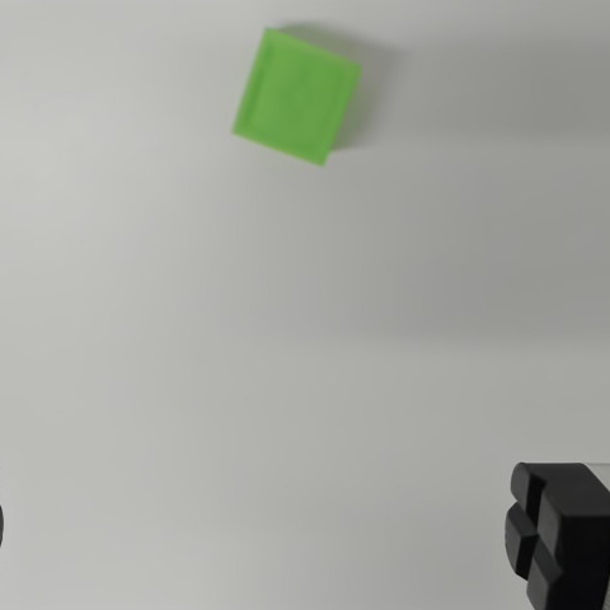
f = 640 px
Could you tell me whether the green cube at pixel (301, 85) would fit into a gap 9.7 centimetres wide? Format: JSON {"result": true}
